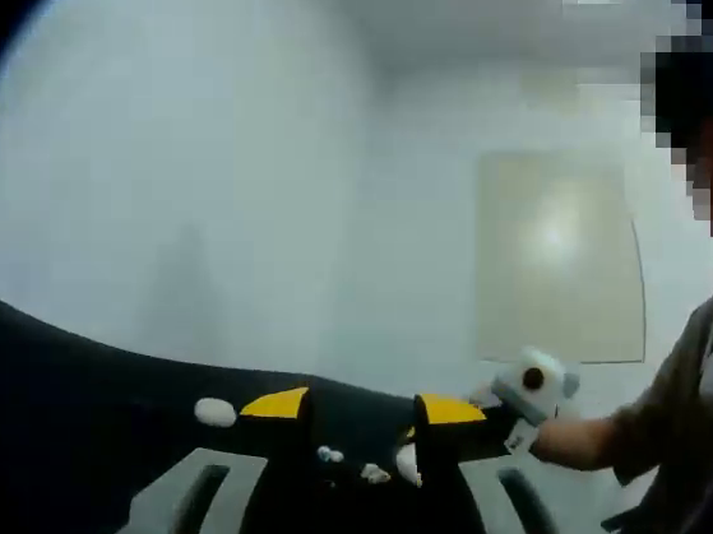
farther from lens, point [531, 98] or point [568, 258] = point [531, 98]
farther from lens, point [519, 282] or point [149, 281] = point [519, 282]
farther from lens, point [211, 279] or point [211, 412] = point [211, 279]
